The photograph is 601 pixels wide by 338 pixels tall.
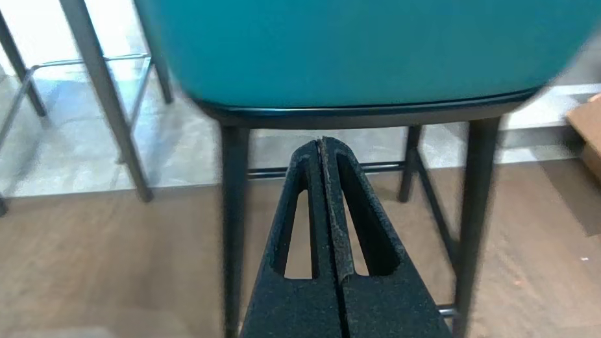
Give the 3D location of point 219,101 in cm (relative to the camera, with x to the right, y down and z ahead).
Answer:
(-6.7, -5.5, 34.0)

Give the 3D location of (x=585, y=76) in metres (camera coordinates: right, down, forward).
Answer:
(0.801, -0.260, 1.187)

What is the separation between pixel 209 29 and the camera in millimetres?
281

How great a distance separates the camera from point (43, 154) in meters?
1.136

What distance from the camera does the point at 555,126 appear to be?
113.4 centimetres

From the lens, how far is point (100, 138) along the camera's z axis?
46.84 inches

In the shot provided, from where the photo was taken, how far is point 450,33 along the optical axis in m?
0.290

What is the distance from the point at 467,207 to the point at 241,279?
31.3 centimetres

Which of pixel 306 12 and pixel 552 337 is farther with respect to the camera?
pixel 552 337

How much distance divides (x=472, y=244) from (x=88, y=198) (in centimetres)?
88.9

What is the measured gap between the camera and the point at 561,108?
42.34 inches

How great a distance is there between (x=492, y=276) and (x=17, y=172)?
1.192m

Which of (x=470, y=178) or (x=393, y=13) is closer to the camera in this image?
(x=393, y=13)

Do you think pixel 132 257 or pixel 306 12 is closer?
pixel 306 12

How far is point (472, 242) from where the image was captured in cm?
56.2

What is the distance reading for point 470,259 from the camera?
0.584m

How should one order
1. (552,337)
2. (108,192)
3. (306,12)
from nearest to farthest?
(306,12) < (552,337) < (108,192)

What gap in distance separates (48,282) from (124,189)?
281 millimetres

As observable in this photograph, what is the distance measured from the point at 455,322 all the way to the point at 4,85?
1.572m

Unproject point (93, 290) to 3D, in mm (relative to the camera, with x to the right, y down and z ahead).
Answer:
(-428, 250, 840)

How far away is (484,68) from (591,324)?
0.722 metres

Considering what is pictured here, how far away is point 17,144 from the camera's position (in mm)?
1168

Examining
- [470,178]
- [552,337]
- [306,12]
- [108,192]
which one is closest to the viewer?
[306,12]
